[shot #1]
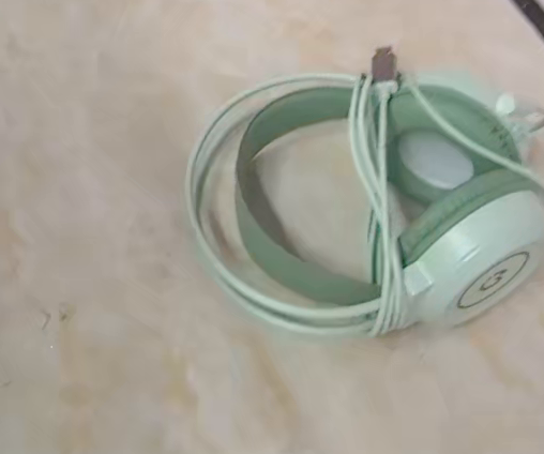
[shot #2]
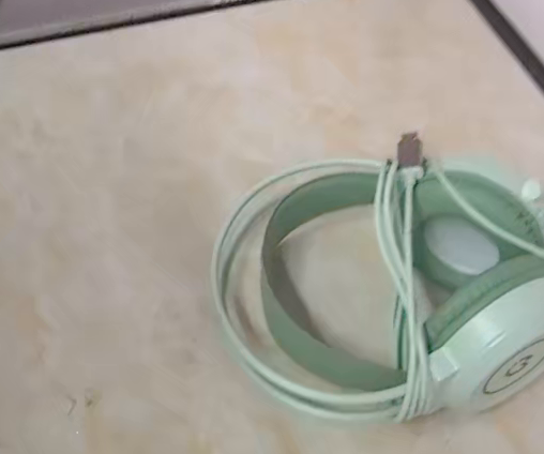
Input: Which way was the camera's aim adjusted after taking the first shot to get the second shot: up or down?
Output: up
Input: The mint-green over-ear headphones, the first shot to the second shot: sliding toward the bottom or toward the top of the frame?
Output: toward the bottom
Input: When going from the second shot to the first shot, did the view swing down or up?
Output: down
